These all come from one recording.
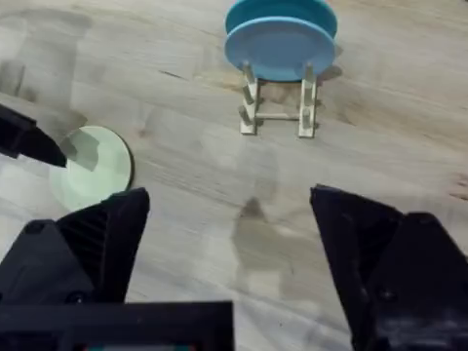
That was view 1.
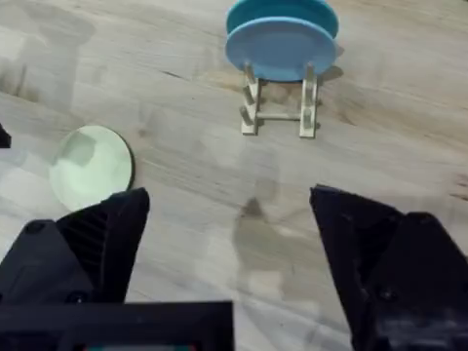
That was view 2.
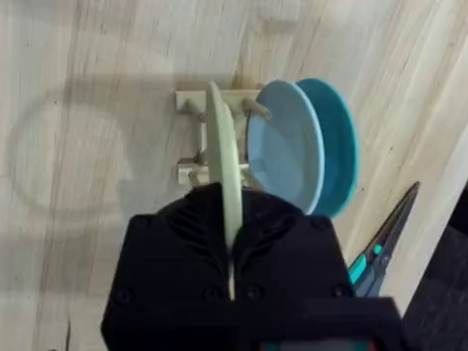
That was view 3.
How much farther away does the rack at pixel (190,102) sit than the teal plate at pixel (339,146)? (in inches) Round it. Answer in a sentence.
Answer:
The distance from the camera to the rack at pixel (190,102) minus the distance to the teal plate at pixel (339,146) comes out to 2 in.
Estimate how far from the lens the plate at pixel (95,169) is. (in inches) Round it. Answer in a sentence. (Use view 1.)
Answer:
The depth at the plate at pixel (95,169) is 18 in.
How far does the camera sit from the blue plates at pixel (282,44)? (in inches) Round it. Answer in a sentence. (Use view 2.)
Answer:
The blue plates at pixel (282,44) sit 14 in from the camera.
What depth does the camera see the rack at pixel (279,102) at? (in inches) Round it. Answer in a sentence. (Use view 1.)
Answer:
The distance between the lens and the rack at pixel (279,102) is 17 in.
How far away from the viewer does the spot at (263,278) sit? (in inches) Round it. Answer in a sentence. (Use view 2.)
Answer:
The depth of the spot at (263,278) is 16 in.
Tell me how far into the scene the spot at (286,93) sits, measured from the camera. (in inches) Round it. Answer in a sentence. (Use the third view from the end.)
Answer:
The spot at (286,93) lies at roughly 17 in from the camera.
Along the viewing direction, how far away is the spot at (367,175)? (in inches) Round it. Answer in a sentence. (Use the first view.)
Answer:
Seen from the camera, the spot at (367,175) lies at a depth of 16 in.
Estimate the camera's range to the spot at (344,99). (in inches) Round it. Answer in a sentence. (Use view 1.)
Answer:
The spot at (344,99) has a depth from the camera of 16 in.
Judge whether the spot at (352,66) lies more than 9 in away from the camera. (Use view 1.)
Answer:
yes
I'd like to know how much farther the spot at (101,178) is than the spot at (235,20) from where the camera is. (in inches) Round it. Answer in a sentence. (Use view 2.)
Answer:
Subtracting the depth of the spot at (235,20) from that of the spot at (101,178) gives 4 in.
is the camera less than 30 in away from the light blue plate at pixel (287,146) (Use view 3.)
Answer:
yes
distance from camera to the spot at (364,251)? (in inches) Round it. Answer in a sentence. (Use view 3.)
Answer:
From the lens, the spot at (364,251) is about 17 in away.
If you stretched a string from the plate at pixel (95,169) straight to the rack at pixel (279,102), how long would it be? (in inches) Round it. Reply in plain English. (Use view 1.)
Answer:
Straight-line distance, the plate at pixel (95,169) to the rack at pixel (279,102): 10 in.
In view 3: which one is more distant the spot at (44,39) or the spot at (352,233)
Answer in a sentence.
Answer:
Of the spot at (44,39) and the spot at (352,233), the one farther from the camera is the spot at (352,233).
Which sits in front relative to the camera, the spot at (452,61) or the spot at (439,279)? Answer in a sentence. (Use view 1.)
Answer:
Looking at the spot at (452,61) and the spot at (439,279), the camera sits closer to the spot at (439,279).
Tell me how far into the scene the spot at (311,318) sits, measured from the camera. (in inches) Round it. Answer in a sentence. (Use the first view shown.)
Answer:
The spot at (311,318) sits 16 in from the camera.
